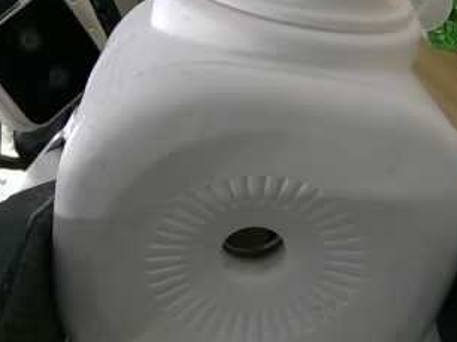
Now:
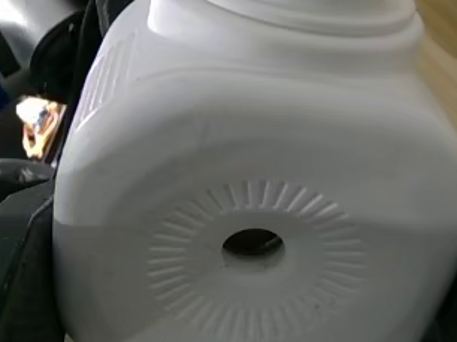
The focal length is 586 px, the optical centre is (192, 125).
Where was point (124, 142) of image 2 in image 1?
moved
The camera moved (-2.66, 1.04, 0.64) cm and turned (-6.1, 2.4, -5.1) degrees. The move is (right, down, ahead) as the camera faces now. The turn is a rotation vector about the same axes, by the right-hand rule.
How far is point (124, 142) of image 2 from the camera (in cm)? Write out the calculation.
Match in image 1: it moved, so can't triangulate
Depth by eye ≈ 7.0 cm
